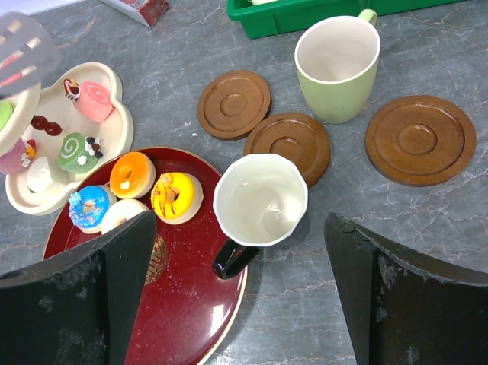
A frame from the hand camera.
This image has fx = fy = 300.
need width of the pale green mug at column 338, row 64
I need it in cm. Approx. 7.7 centimeters.
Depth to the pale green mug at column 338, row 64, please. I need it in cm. Approx. 35.4 centimeters.
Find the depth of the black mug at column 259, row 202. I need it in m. Approx. 0.323 meters.
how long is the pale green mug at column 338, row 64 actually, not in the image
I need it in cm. Approx. 11.7 centimeters.
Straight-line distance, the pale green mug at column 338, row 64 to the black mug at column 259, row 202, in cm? Approx. 19.0 centimeters.
